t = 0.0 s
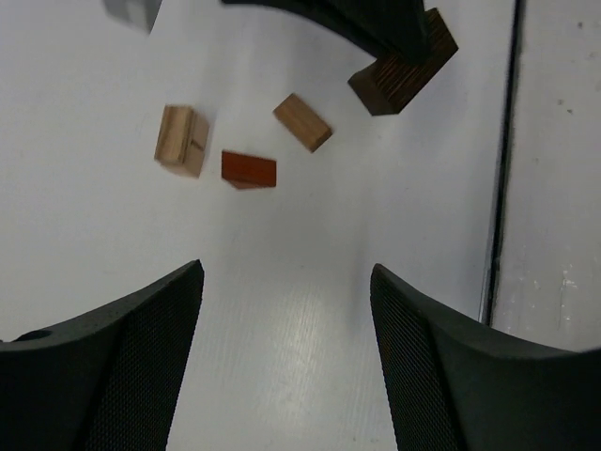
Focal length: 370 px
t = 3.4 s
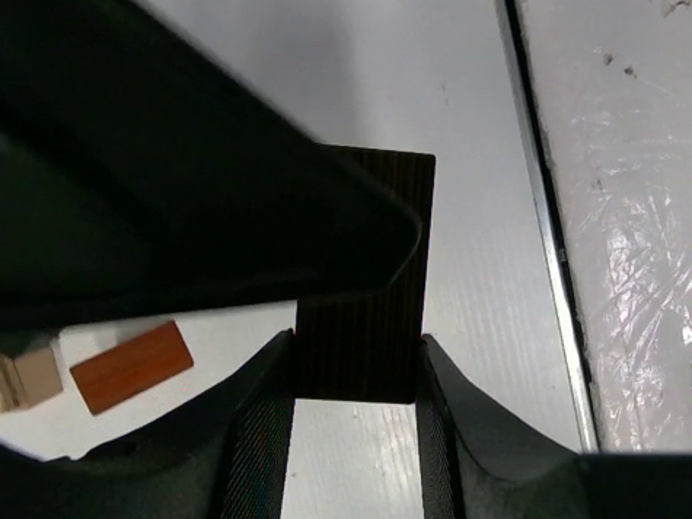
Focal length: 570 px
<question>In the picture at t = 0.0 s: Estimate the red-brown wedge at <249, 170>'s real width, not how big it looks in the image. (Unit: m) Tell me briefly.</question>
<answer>Measured across, the red-brown wedge at <249, 170> comes to 0.034 meters.</answer>
